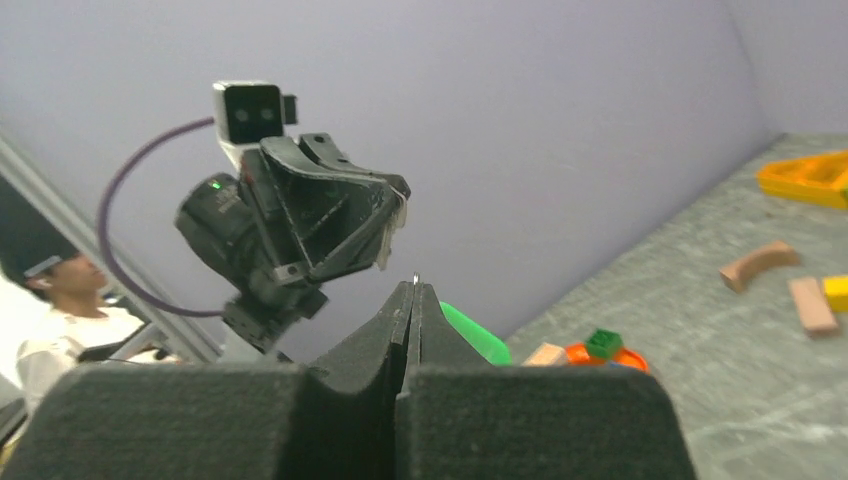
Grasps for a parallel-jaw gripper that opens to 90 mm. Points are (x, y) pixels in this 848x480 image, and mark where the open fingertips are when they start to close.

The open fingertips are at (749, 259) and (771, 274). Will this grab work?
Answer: Yes

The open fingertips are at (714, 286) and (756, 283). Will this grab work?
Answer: Yes

